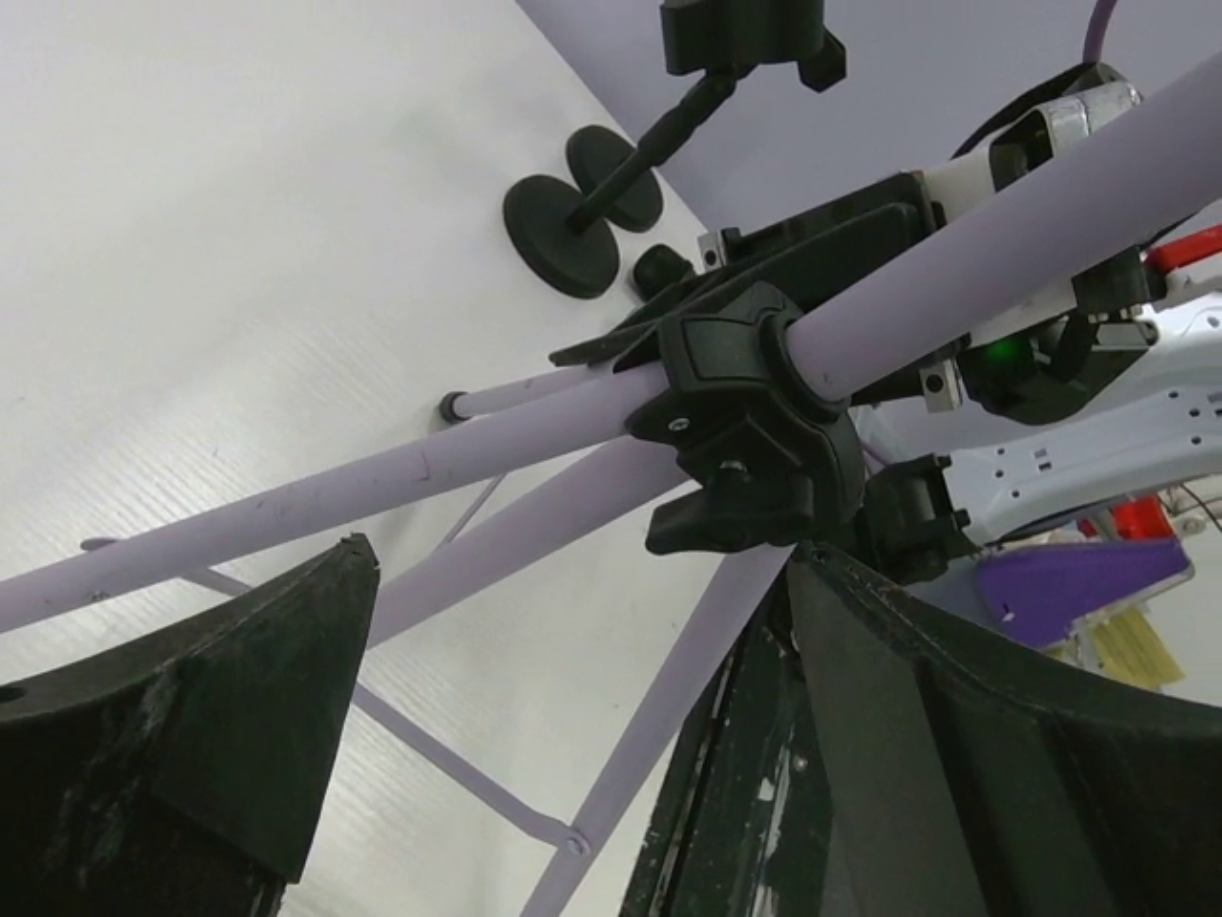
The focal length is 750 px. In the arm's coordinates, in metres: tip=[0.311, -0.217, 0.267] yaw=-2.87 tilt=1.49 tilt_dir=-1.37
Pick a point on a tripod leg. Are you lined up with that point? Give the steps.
Tripod leg: at (736, 591)
Going straight down, the gripper lands at: (222, 769)
Gap right in the image ≈ 0.053 m
Gap up in the image ≈ 0.010 m
Image right, in the arm's axes = (cos(yaw), sin(yaw)) = (cos(-2.87), sin(-2.87)) = (-0.963, -0.268)
Image up, in the arm's axes = (-sin(yaw), cos(yaw)) = (0.268, -0.963)
Move = gap right · image right + gap up · image up = 0.053 · (-0.963, -0.268) + 0.010 · (0.268, -0.963) = (-0.048, -0.024) m
New position = tip + move = (0.311, -0.217) + (-0.048, -0.024) = (0.263, -0.241) m
Length of the move = √((-0.048)² + (-0.024)²) = 0.054 m
Lined up (within 0.02 m)? 0.054 ≥ 0.02, so no
